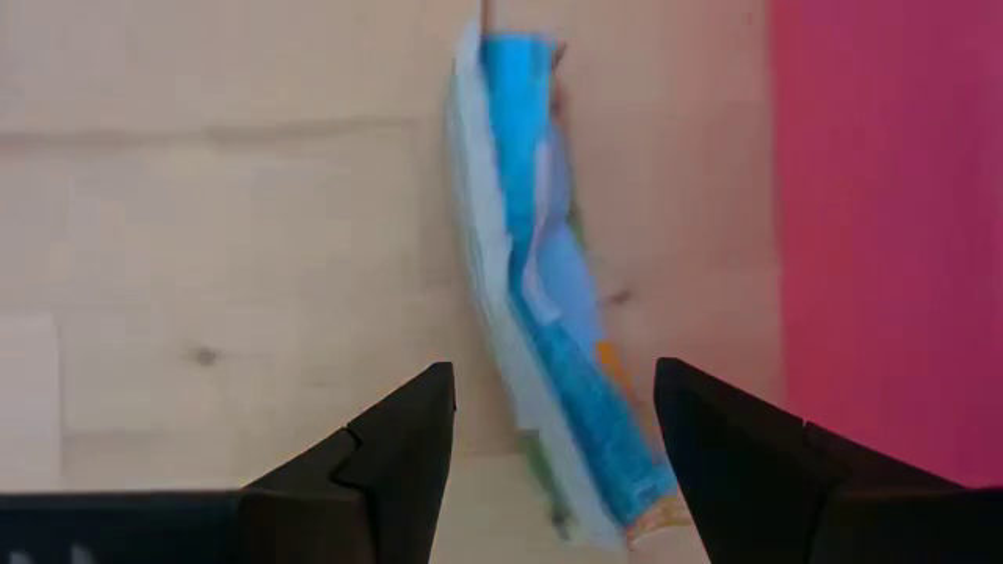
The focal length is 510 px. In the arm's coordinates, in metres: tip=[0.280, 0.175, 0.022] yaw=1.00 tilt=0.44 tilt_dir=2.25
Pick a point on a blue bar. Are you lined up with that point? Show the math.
Blue bar: pixel (541, 315)
Spot straight below the gripper: (551, 374)
Error right in the image ≈ -0.002 m
Error up in the image ≈ 0.013 m
Image right, in the arm's axes = (cos(yaw), sin(yaw)) = (cos(1.00), sin(1.00)) = (0.540, 0.841)
Image up, in the arm's axes = (-sin(yaw), cos(yaw)) = (-0.841, 0.540)
Move = error right · image right + error up · image up = -0.002 · (0.540, 0.841) + 0.013 · (-0.841, 0.540) = (-0.012, 0.005) m
Target = tip + move = (0.280, 0.175) + (-0.012, 0.005) = (0.268, 0.180) m
Length of the move = √((-0.012)² + 0.005²) = 0.013 m
Lined up (within 0.02 m)? 0.013 < 0.02, so yes
